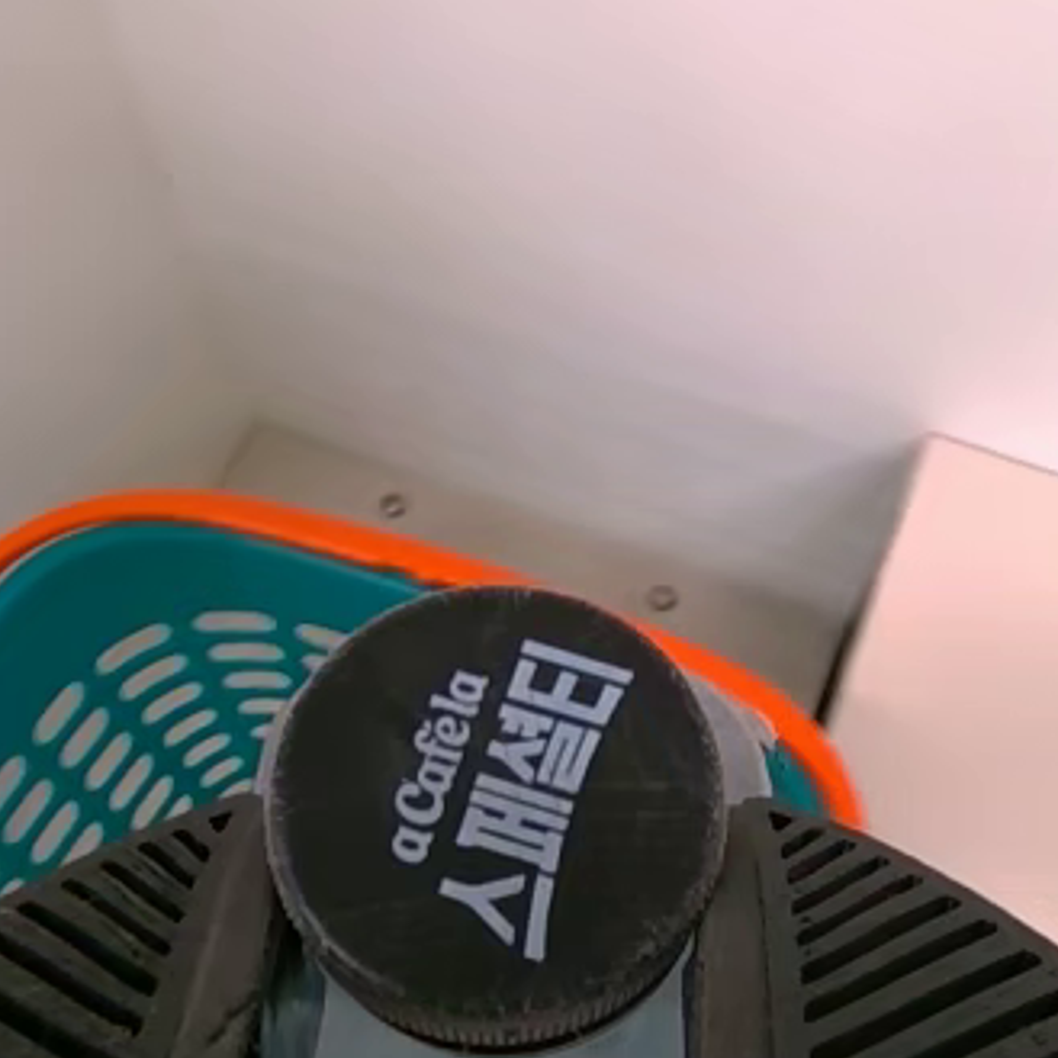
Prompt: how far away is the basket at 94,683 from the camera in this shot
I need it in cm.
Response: ~41.1 cm

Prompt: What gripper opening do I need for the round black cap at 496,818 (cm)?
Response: ~3.8 cm

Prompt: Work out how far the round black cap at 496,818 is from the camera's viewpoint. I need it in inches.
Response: ~4.2 in

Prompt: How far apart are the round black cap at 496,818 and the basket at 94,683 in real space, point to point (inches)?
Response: ~13.5 in

